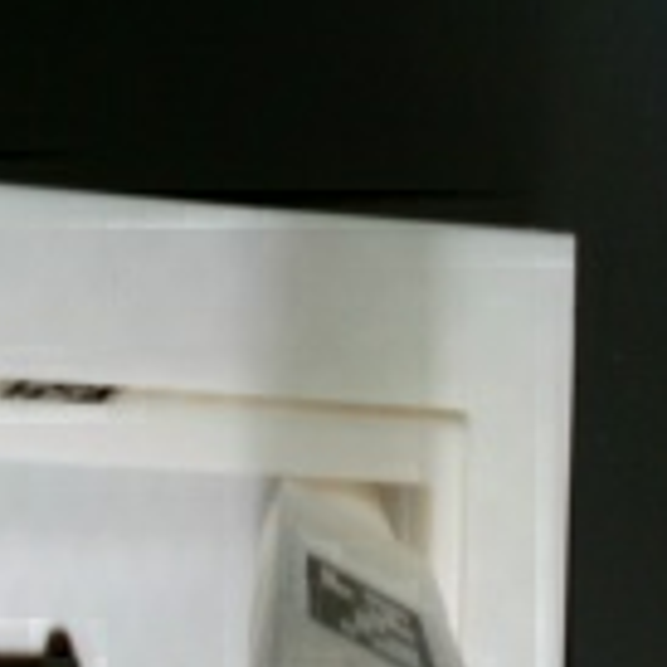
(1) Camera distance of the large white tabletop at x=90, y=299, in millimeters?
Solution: around 145 millimeters
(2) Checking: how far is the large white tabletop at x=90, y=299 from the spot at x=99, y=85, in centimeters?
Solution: around 3.7 centimeters
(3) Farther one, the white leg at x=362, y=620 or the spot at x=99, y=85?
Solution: the spot at x=99, y=85
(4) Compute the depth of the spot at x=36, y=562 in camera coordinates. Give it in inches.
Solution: around 6.8 inches
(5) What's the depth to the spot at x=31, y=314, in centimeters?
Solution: around 14.5 centimeters
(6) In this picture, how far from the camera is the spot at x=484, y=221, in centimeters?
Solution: around 17.4 centimeters
